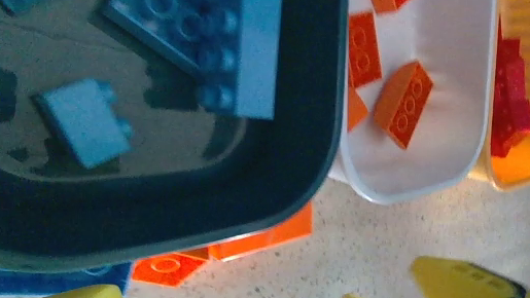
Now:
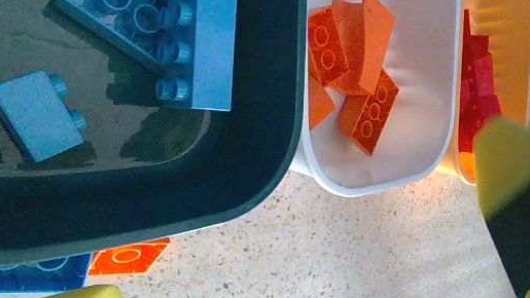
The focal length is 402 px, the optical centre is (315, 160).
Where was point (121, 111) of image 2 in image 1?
[162, 116]
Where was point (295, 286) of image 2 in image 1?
[324, 290]
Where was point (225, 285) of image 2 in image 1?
[257, 289]
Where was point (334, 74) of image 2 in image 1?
[369, 78]
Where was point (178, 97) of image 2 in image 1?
[222, 104]
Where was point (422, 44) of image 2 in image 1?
[455, 48]
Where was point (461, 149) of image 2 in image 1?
[493, 154]
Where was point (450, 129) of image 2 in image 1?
[482, 135]
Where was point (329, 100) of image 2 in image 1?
[363, 105]
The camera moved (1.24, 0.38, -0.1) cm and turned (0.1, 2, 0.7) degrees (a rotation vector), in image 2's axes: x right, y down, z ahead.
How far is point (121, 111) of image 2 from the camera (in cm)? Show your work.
Same point in image 1: (162, 116)
Lens distortion: small
Corrected for the turn = (162, 116) rotated by (-0.1, -2, -0.7) degrees = (145, 118)
Parallax in x = 145 − 121 = 24 px
Pixels from centre = 145 − 315 = -170 px
Depth = (focal length × move right − pixels from centre × move ahead) ÷ parallax = (402 × 1.24 − (-170) × (-0.1)) ÷ 24 = (498.48 − 17) ÷ 24 = 481.48 ÷ 24 = 20.1 cm
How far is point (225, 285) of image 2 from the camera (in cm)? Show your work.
Same point in image 1: (257, 289)
Lens distortion: small
Corrected for the turn = (257, 289) rotated by (-0.1, -2, -0.7) degrees = (244, 291)
Parallax in x = 244 − 225 = 19 px
Pixels from centre = 244 − 315 = -71 px
Depth = (focal length × move right − pixels from centre × move ahead) ÷ parallax = (402 × 1.24 − (-71) × (-0.1)) ÷ 19 = (498.48 − 7.1) ÷ 19 = 491.38 ÷ 19 = 25.9 cm
